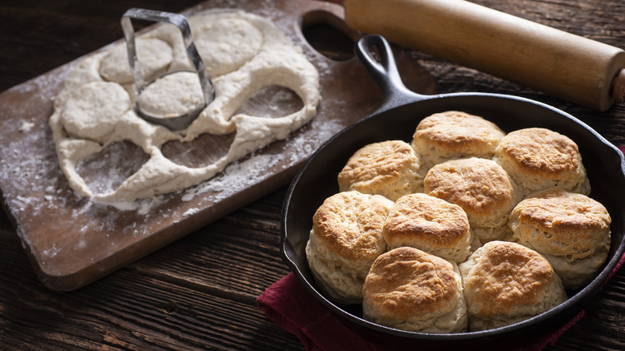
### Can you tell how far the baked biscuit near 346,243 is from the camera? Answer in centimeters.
Approximately 57.6 cm.

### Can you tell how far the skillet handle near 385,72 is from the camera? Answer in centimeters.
Approximately 69.3 cm.

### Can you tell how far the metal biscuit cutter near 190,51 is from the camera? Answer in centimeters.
Approximately 74.5 cm.

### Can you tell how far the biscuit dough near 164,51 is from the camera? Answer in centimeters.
Approximately 84.1 cm.

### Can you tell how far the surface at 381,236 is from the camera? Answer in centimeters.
Approximately 57.9 cm.

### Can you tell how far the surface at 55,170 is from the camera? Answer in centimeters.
Approximately 76.4 cm.

